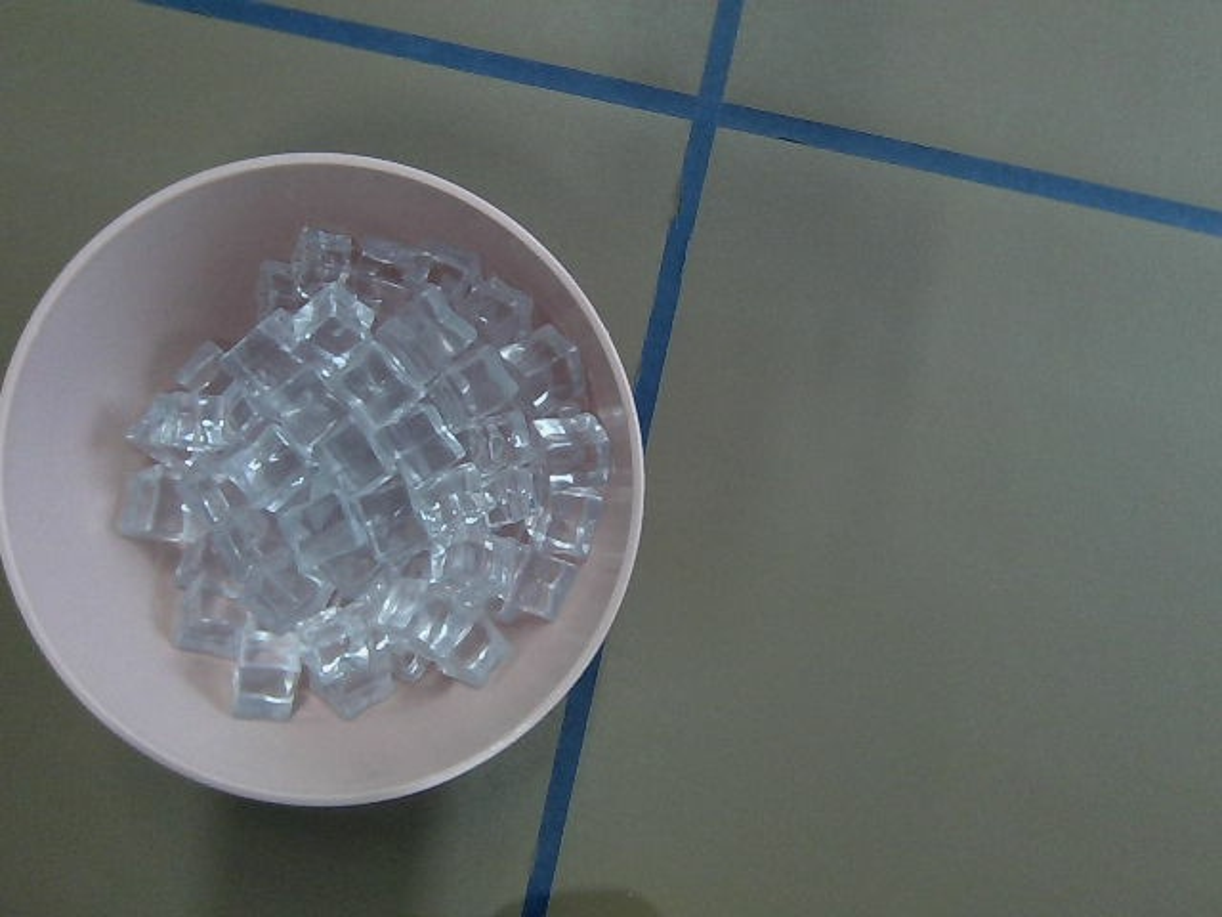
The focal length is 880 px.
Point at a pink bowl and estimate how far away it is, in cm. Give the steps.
Pixel: (163, 277)
Edge pixels: (321, 155), (321, 805)
Size in pixels = 805 - 155 = 650 px
Real size ≈ 19.9 cm
Distance = focal length * real size / size in pixels = 880 * 19.9 / 650 = 26.9 cm
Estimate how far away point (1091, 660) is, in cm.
37.2
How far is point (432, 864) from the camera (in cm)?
37.3
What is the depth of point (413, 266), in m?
0.318
